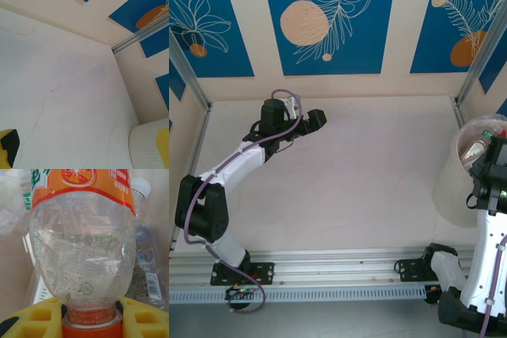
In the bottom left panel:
farther item, the orange cap @ x=91, y=333 vs the white cap @ x=141, y=185	the white cap
true distance the white cap @ x=141, y=185 to the orange cap @ x=91, y=333	0.20 m
